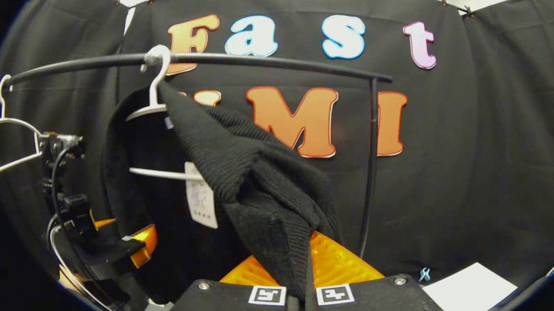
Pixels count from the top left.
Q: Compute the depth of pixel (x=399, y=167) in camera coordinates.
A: approximately 86 centimeters
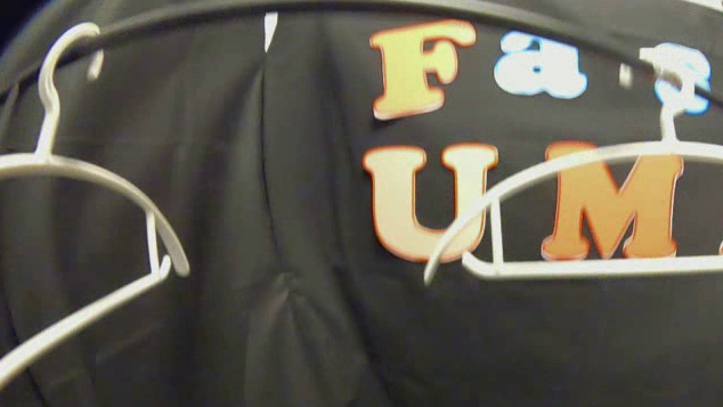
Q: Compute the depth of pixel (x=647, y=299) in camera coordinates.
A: approximately 65 centimeters
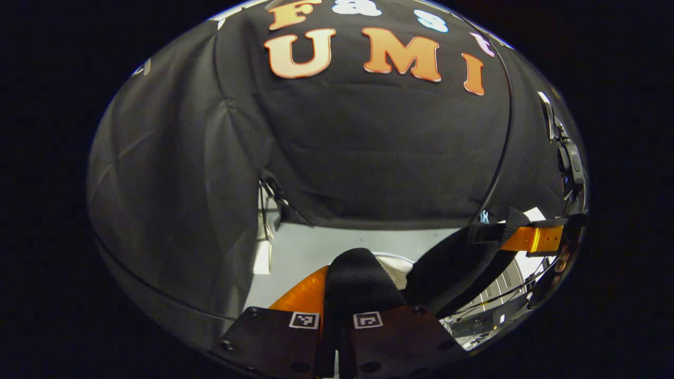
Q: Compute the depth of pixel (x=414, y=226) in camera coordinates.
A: approximately 113 centimeters
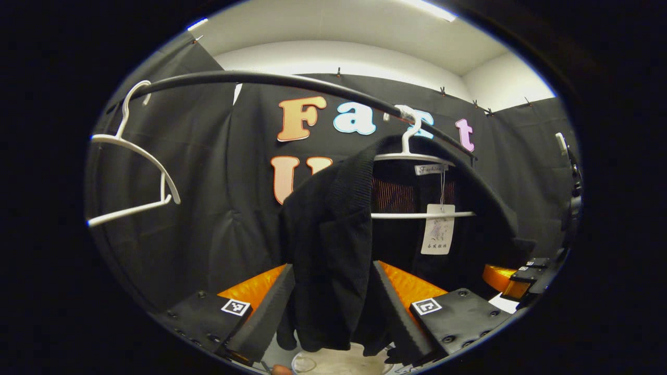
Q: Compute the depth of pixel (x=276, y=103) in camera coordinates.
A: approximately 83 centimeters
